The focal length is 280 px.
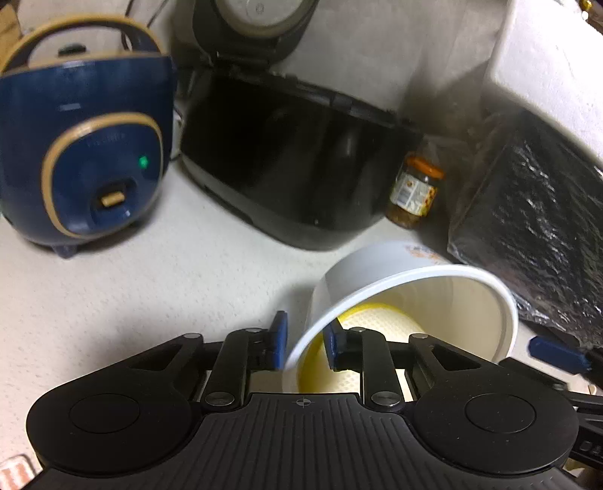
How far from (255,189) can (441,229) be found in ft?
1.205

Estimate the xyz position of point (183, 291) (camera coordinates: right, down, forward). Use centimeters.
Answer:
(-10.6, 3.8, 23.7)

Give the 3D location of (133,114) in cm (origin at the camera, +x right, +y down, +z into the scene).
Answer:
(-13.0, -10.4, 17.2)

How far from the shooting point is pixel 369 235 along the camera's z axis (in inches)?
16.12

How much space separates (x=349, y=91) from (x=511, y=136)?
33.4 cm

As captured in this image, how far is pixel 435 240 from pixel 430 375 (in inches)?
17.39

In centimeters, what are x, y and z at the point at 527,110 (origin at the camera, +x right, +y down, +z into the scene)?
(28.2, -17.3, 23.7)

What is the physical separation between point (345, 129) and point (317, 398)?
241mm

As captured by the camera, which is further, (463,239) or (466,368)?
(463,239)

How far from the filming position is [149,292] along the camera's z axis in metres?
0.222

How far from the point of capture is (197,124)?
325mm

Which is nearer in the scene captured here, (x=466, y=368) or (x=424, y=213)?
(x=466, y=368)

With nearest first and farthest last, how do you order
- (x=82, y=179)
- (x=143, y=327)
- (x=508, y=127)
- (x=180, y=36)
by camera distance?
(x=82, y=179)
(x=143, y=327)
(x=508, y=127)
(x=180, y=36)

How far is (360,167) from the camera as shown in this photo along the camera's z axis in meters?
0.275

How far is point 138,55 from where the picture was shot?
159 mm

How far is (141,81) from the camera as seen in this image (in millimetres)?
169

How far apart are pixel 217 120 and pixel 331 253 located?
8.39 inches

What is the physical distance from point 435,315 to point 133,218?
0.265m

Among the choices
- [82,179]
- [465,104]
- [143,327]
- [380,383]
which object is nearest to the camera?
[380,383]

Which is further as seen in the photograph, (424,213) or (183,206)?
(424,213)

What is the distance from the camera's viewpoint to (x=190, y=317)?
0.217 metres

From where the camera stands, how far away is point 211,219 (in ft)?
1.081

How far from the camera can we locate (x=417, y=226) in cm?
46.7
